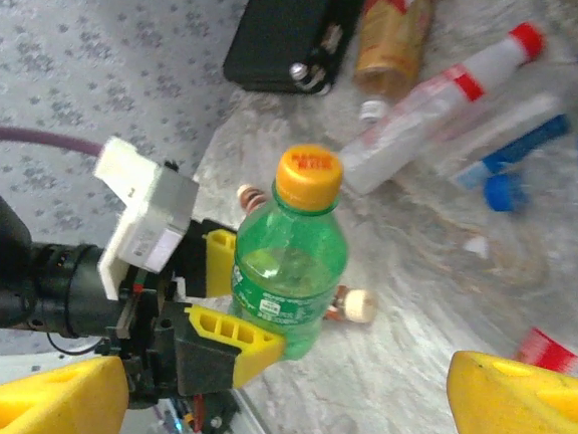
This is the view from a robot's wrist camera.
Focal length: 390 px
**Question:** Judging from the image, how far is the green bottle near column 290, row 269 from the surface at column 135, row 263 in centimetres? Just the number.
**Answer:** 8.0

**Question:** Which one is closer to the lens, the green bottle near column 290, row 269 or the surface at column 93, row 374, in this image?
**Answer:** surface at column 93, row 374

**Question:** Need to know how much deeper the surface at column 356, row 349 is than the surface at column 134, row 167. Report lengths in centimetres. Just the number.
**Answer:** 19.5

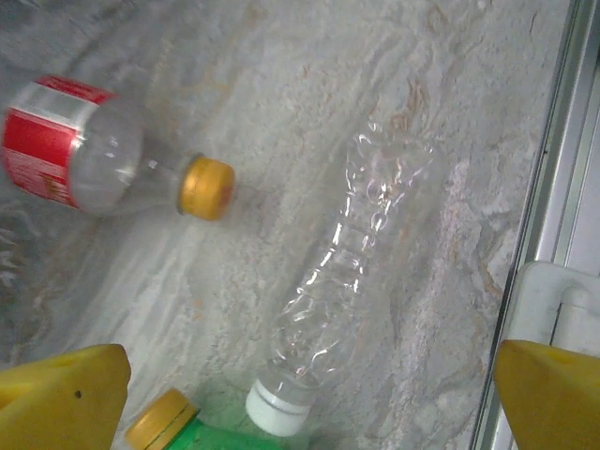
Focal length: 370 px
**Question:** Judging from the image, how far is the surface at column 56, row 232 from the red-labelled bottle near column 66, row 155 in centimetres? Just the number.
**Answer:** 7.9

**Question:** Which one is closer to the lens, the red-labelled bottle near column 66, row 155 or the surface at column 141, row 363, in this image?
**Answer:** red-labelled bottle near column 66, row 155

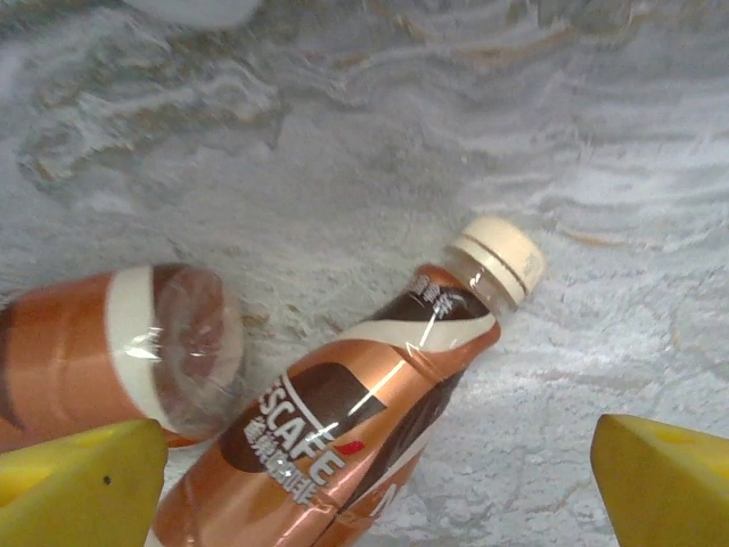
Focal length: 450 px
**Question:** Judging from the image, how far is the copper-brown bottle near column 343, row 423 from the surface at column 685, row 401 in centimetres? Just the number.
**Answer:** 14.9

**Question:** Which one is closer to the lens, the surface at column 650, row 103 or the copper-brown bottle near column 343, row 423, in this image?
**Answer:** copper-brown bottle near column 343, row 423

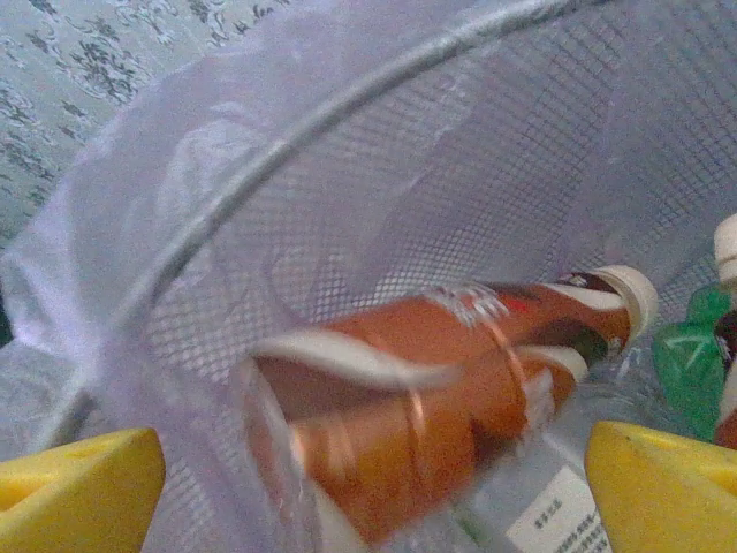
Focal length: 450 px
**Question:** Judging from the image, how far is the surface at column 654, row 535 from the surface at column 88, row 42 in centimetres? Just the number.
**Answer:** 31.5

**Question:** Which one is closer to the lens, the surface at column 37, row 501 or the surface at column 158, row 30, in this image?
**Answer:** surface at column 37, row 501

